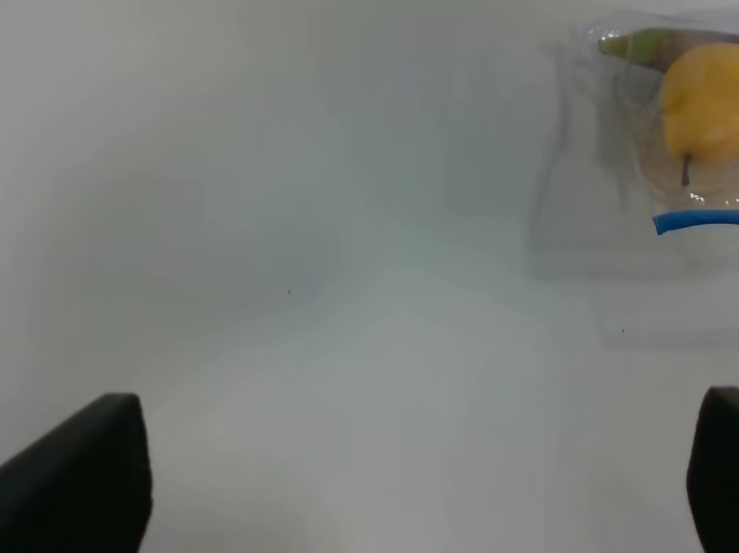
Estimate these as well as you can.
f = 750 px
### Robot, how far are your fingertips from the bag at 582,145? Tell me briefly.
Distance is 412 mm.

